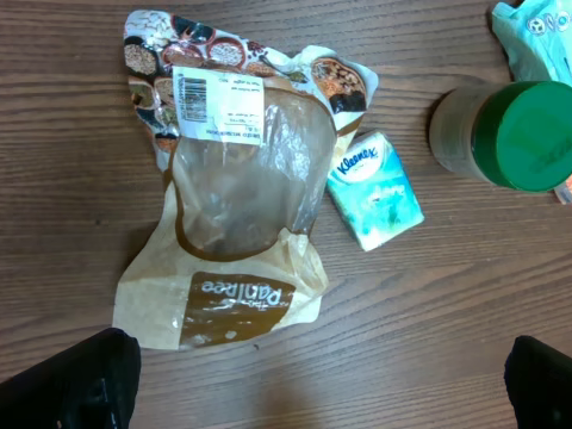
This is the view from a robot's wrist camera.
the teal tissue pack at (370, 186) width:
2 in
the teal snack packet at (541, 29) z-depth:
11 in
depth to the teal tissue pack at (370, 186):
11 in
